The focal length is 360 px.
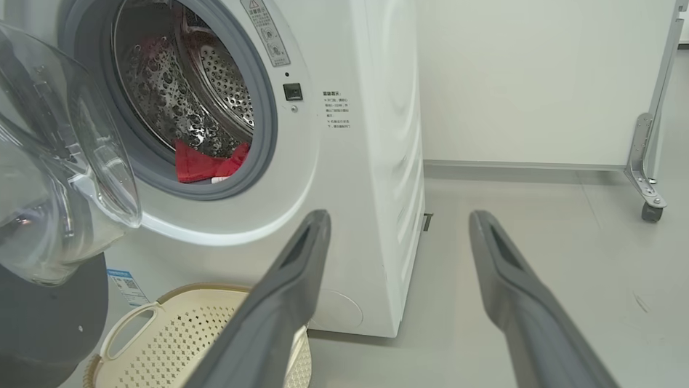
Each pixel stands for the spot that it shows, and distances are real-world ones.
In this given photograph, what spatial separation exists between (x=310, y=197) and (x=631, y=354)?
1.730 ft

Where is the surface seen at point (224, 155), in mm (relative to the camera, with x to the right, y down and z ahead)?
(-200, -65, 632)

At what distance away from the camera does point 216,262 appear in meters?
0.59

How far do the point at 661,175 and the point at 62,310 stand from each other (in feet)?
3.98

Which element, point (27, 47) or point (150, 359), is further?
point (150, 359)

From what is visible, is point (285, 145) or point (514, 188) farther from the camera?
point (514, 188)

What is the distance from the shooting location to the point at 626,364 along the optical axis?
1.579ft

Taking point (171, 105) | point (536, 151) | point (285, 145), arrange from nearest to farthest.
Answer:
point (285, 145), point (171, 105), point (536, 151)

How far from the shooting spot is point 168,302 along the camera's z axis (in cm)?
59.2

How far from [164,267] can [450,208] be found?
0.62 metres

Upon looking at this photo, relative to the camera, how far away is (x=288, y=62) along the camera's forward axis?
0.40m

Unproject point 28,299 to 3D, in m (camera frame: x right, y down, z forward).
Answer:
(-0.247, 0.083, 0.302)

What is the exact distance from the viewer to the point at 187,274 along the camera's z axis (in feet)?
2.05

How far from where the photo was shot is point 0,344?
25.1cm

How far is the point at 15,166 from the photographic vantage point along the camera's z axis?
0.29 m

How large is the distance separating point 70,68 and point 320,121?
0.849 feet

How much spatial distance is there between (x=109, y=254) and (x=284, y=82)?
1.569 ft

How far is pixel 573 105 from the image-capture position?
2.592ft

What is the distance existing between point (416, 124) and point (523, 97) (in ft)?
1.03

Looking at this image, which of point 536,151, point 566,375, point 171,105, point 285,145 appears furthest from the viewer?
point 536,151

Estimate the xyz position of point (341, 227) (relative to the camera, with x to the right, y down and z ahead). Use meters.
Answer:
(-0.004, 0.044, 0.480)

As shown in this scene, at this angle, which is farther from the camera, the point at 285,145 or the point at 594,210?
the point at 594,210

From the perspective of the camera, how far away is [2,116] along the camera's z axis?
0.29m
